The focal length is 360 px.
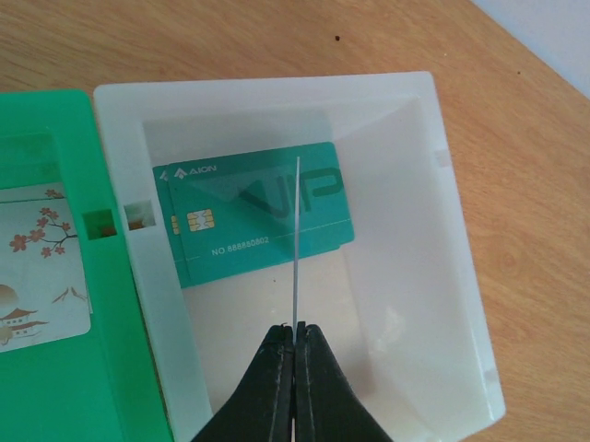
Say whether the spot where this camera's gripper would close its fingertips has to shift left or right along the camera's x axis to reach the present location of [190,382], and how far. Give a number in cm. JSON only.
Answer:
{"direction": "left", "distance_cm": 2.7}

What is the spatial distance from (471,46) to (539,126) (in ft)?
0.30

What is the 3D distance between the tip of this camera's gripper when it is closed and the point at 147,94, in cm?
7.8

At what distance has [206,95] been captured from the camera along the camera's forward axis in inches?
4.10

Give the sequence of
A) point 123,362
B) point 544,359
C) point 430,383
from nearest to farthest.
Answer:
point 123,362 < point 430,383 < point 544,359

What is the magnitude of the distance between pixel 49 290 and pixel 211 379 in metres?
0.08

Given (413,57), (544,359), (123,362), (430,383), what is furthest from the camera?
(544,359)

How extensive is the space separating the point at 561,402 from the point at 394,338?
0.20m

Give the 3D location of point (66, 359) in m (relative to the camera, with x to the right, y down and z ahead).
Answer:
(-0.092, 0.058, 0.146)

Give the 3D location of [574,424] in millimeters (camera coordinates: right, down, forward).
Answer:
(223, 162, 283)

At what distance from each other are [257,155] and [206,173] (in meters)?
0.03

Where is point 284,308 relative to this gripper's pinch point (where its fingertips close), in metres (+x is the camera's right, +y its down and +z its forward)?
(-0.005, 0.013, 0.094)

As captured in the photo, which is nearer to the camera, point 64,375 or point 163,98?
point 163,98

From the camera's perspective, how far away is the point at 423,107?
5.52 inches

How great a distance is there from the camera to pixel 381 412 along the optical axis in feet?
0.61

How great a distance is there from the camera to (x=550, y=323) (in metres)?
0.28

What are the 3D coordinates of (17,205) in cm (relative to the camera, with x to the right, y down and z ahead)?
(-10.3, -0.5, 13.5)

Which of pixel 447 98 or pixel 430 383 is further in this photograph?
pixel 447 98

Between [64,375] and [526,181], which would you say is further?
[526,181]

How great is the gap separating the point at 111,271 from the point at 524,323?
29.1cm

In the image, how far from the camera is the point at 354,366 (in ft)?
0.67

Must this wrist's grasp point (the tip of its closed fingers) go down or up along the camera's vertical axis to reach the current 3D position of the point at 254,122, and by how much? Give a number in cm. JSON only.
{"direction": "up", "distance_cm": 6.7}

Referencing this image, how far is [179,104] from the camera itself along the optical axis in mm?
101

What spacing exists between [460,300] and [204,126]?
0.12m

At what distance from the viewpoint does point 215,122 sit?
0.373 feet

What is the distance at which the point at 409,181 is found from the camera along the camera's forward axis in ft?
0.50

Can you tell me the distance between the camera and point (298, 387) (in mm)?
64
